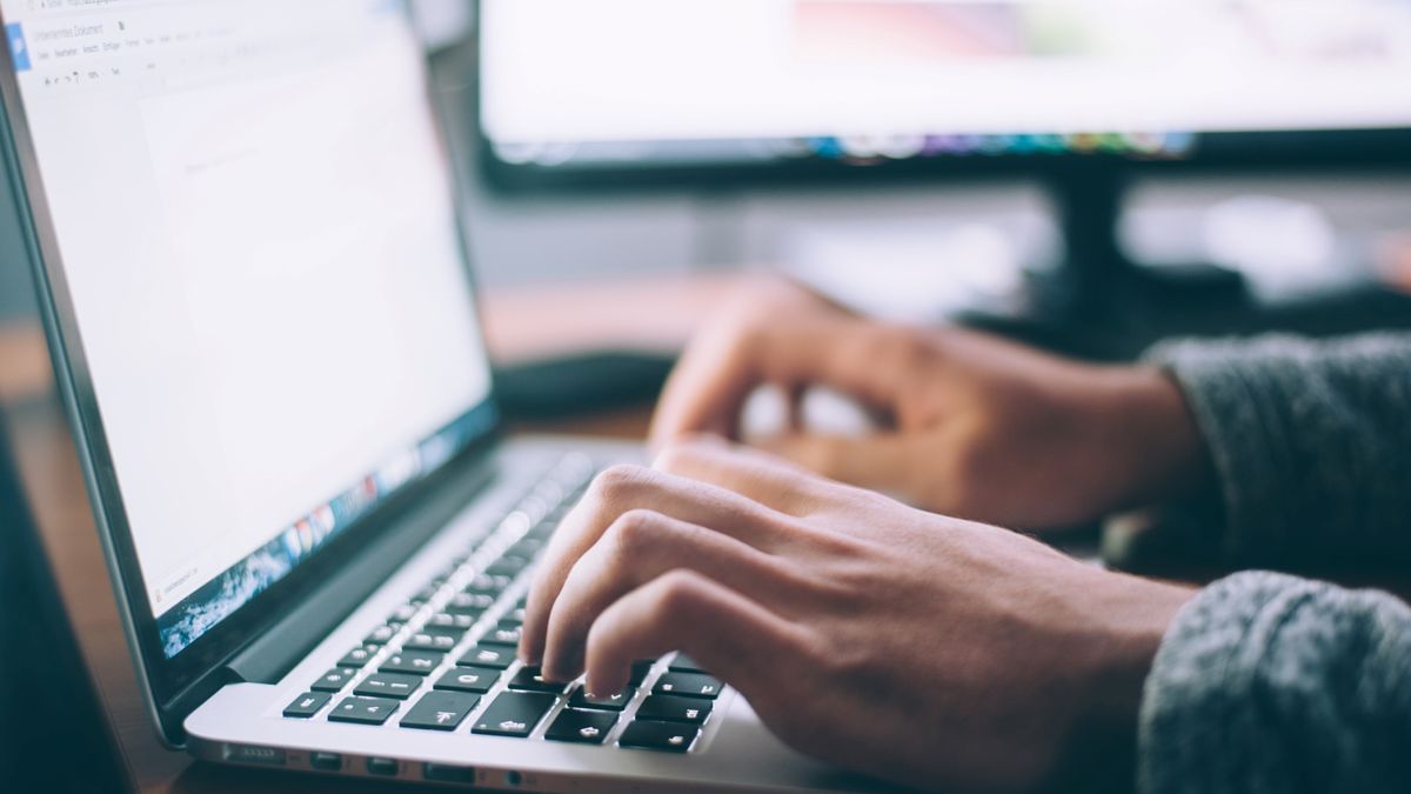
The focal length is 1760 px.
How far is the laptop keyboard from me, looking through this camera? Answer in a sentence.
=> The camera is separated from the laptop keyboard by 49.2 cm.
